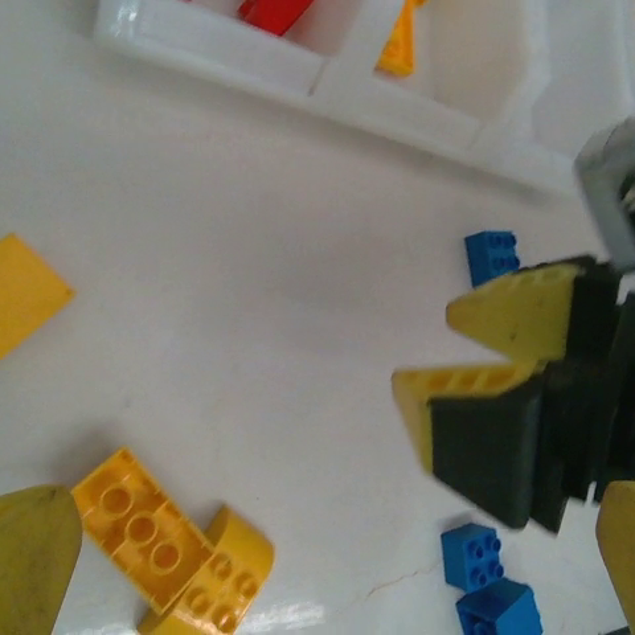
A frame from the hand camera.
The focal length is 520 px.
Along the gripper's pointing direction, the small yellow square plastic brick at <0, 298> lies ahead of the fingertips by 0.098 metres.
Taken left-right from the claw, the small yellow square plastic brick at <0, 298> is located 0.119 metres left.
